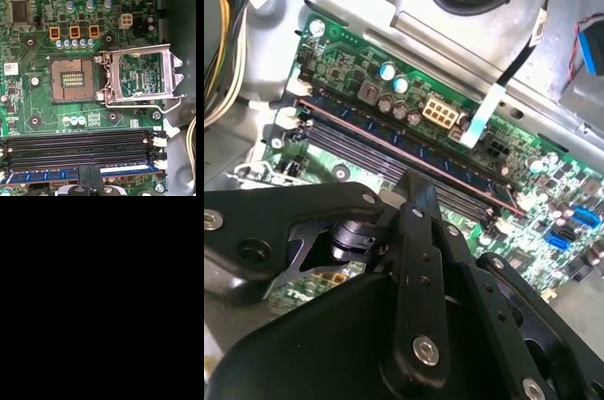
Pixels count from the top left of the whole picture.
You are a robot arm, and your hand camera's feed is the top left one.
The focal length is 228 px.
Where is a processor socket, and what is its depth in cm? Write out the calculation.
Pixel: (71, 81)
Edges: (71, 59), (73, 102)
Size in the image = √((73 - 71)² + (102 - 59)²) = 43 px
True size ≈ 4.1 cm
Depth = focal length × true size / size in the image = 228 × 4.1 / 43 = 21.7 cm
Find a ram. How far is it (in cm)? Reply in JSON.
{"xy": [61, 175], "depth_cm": 19.9}
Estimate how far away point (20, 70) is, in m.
0.216
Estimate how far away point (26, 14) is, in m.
0.214
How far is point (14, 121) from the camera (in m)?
0.218
